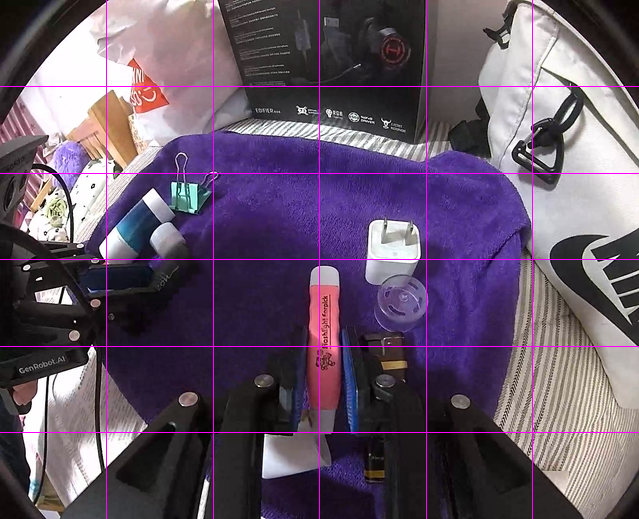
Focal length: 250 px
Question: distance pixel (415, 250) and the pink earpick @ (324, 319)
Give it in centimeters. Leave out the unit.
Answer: 5.8

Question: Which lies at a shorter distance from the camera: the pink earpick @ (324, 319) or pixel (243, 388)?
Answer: pixel (243, 388)

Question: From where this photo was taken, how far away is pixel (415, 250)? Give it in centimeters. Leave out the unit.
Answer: 11.9

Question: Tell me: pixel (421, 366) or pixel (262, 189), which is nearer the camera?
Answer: pixel (421, 366)

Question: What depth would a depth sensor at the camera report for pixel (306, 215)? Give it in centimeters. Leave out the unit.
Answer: 17.3

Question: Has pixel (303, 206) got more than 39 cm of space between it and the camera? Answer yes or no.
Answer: No.

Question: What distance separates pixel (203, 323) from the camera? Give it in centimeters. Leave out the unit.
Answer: 14.2

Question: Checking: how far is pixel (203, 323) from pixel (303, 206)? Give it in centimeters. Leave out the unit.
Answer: 10.9

